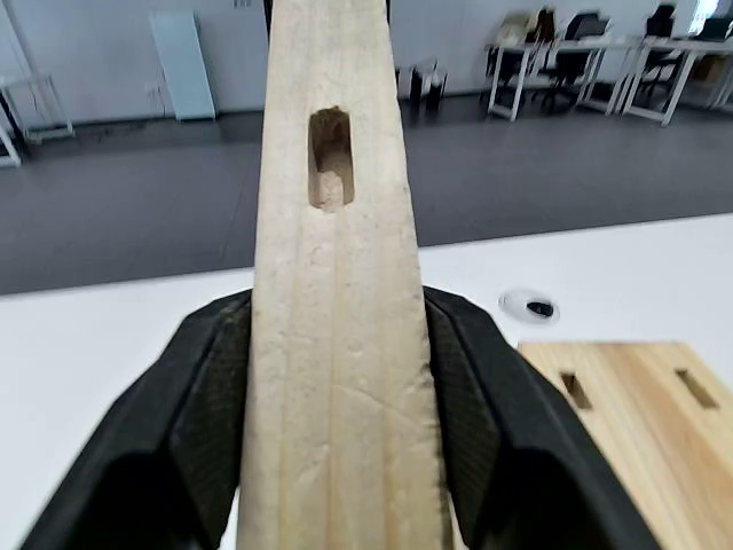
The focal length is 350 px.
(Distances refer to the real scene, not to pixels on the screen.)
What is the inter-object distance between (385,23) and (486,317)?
7.9cm

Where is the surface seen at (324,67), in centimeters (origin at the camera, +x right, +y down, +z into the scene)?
(-1.0, -5.6, 8.7)

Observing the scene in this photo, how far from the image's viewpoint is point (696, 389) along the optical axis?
9.43 inches

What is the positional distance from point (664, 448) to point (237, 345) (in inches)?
10.27

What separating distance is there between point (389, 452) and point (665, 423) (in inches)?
9.87

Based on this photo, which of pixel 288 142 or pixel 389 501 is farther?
pixel 288 142

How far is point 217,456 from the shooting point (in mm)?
60

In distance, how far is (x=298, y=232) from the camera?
74 millimetres

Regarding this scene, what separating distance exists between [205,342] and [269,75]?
0.228 ft

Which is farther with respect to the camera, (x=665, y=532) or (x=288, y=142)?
(x=665, y=532)

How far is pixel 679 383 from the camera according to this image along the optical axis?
0.240m

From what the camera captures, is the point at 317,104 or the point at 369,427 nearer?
the point at 369,427

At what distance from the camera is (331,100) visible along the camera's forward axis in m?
0.084

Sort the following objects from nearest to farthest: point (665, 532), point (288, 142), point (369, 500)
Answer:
point (369, 500)
point (288, 142)
point (665, 532)

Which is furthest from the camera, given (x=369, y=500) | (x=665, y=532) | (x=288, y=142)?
(x=665, y=532)

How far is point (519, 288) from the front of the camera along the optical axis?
1.289ft

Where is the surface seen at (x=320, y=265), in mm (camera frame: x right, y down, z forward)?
(-9, -5, 72)

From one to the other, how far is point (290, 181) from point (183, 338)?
40mm

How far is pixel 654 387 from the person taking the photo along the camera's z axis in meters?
0.237

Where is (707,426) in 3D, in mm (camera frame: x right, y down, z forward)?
(217, 86, 216)

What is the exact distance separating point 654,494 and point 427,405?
214 millimetres

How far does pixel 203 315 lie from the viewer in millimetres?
69

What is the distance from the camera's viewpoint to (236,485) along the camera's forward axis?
0.066m
